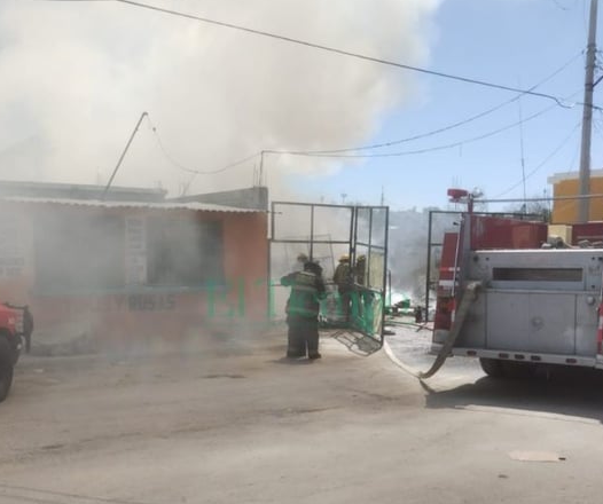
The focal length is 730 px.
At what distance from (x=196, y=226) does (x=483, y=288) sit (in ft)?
21.7

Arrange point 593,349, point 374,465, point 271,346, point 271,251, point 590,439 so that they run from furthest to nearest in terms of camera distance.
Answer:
point 271,251
point 271,346
point 593,349
point 590,439
point 374,465

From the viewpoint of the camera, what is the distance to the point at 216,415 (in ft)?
22.9

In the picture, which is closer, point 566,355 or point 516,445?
point 516,445

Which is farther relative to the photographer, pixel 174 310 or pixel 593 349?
pixel 174 310

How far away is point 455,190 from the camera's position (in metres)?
8.96

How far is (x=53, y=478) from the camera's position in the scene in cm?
486

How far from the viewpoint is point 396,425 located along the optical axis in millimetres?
6657

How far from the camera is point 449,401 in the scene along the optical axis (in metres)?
7.85

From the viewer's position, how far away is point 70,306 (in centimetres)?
1177

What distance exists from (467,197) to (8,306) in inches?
215

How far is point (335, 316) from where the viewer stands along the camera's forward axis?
14205 millimetres

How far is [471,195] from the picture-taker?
29.4 ft

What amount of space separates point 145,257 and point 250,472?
8.16m

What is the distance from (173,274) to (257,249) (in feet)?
5.98

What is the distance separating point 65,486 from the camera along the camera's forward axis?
15.4 feet

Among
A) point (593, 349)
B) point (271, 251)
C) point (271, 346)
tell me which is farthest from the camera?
point (271, 251)

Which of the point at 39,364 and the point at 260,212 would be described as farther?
the point at 260,212

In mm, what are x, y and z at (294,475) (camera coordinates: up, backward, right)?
(-1564, -4974, -52)

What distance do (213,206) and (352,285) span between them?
308 centimetres

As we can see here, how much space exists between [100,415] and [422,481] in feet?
11.3

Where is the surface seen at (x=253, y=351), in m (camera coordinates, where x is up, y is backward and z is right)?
(-1.61, -11.67, -0.77)

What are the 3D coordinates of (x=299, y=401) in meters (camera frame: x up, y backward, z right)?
(-1.61, -7.71, -0.02)
